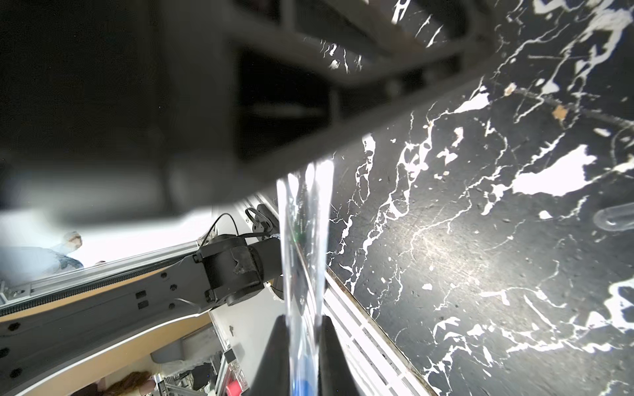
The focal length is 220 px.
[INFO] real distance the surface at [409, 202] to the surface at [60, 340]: 34.0 centimetres
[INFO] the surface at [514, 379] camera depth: 18.6 centimetres
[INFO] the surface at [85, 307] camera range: 20.6 centimetres
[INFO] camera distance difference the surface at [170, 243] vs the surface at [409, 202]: 38.7 centimetres
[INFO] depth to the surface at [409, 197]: 22.8 centimetres
